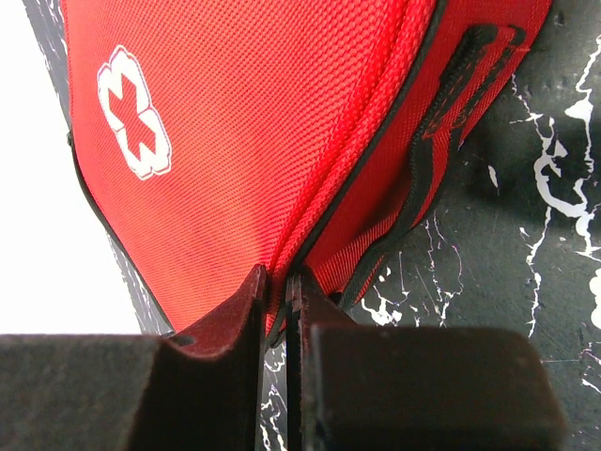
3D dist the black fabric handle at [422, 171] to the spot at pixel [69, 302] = 71.5 centimetres.
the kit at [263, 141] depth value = 12.1 centimetres.
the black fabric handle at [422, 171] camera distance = 12.6 centimetres.
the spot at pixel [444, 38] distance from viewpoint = 9.0 centimetres.
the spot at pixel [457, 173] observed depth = 17.5 centimetres.
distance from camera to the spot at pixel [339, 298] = 16.7 centimetres.
